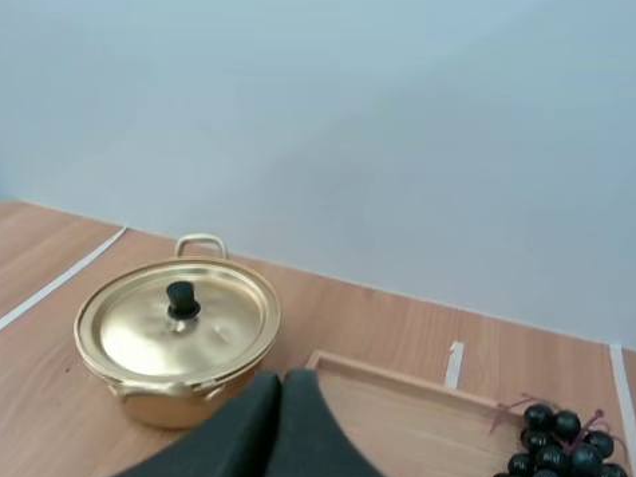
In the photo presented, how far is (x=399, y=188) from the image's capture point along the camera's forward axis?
1.776ft

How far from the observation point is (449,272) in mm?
572

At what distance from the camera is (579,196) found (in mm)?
480

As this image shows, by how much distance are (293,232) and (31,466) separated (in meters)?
0.343

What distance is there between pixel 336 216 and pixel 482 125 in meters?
0.189

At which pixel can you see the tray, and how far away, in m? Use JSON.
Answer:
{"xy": [407, 426], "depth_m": 0.435}

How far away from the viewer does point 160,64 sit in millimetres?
566

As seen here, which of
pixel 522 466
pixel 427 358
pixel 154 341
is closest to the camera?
pixel 522 466

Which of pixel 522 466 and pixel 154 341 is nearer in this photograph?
pixel 522 466

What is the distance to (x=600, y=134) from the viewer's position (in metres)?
0.446

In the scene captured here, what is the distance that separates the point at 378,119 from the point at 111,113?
32.1 centimetres

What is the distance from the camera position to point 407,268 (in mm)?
588

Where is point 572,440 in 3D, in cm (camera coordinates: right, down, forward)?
(19.6, 15.5, 38.4)

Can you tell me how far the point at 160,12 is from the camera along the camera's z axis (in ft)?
1.751

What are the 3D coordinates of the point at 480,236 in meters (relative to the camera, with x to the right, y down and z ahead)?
(0.170, -0.002, 0.537)

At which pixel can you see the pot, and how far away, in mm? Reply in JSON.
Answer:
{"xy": [176, 330], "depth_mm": 431}

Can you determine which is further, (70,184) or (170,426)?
(70,184)

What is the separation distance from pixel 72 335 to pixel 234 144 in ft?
0.854

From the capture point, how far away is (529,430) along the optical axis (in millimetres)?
397
